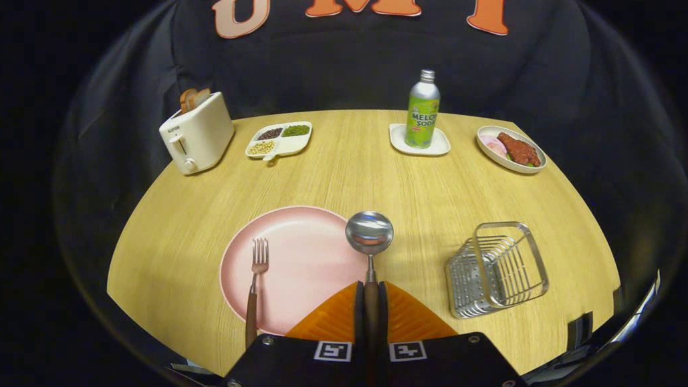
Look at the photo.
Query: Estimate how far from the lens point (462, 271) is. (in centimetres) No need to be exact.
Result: 21 cm
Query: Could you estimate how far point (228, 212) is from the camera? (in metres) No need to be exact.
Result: 0.35 m
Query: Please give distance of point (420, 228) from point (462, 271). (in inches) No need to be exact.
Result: 4 in
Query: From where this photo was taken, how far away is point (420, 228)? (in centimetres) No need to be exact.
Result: 30 cm
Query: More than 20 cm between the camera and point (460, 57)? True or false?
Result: true
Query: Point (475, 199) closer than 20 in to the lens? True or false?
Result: true
